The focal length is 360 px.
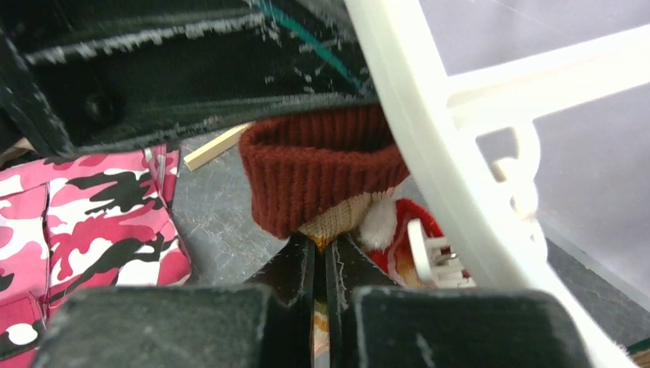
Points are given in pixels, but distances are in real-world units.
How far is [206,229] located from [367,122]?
1.436 ft

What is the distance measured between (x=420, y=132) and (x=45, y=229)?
53.4 centimetres

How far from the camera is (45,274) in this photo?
16.30 inches

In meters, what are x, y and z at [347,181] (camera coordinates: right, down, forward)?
(0.006, -0.001, 0.095)

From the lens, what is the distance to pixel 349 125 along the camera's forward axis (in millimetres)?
100

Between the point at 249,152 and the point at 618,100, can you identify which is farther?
the point at 618,100

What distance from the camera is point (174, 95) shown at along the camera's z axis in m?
0.084

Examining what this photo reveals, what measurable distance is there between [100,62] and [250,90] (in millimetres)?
32

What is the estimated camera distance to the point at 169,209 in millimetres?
503

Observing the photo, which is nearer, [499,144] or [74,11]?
[74,11]

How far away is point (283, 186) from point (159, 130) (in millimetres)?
33

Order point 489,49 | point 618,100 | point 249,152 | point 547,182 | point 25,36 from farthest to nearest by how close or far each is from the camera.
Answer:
point 547,182
point 489,49
point 618,100
point 249,152
point 25,36

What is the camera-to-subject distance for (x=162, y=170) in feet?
1.742

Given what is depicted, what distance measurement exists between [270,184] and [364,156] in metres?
0.026

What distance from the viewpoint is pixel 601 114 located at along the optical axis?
15.16 inches

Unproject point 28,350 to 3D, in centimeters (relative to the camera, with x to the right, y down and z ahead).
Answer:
(-31.8, 17.8, 37.9)

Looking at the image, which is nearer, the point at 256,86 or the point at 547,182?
the point at 256,86

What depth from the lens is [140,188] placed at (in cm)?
48.3

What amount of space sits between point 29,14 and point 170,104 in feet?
0.096

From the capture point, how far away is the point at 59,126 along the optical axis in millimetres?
73

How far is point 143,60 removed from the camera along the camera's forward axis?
7.7cm

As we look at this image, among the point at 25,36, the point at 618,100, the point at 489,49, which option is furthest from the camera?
the point at 489,49

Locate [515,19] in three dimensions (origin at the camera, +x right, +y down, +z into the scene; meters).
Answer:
(0.216, -0.187, 0.397)
